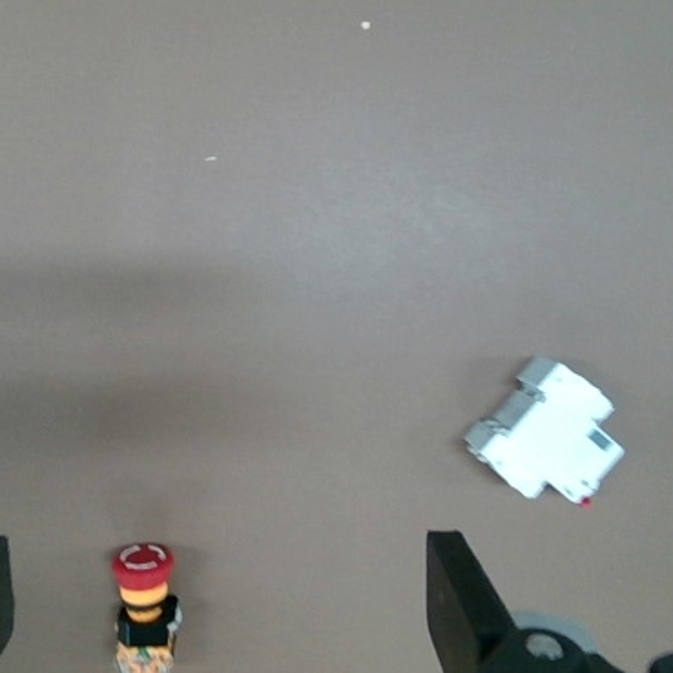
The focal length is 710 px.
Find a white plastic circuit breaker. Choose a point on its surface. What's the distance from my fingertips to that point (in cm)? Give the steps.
Where the fingertips would meet: pixel (218, 546), depth ≈ 16.4 cm
White plastic circuit breaker: pixel (542, 440), depth ≈ 42.0 cm
Ahead = object depth - fingertip depth = 42.0 - 16.4 = 25.6 cm
Right of the fingertips ≈ 17.7 cm
Down from the fingertips ≈ 3.1 cm
Total distance = √(ahead² + right² + down²) = √(25.6² + 17.7² + 3.1²) = 31.3 cm
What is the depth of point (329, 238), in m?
0.446
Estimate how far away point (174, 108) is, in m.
0.440
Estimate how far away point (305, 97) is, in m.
0.441
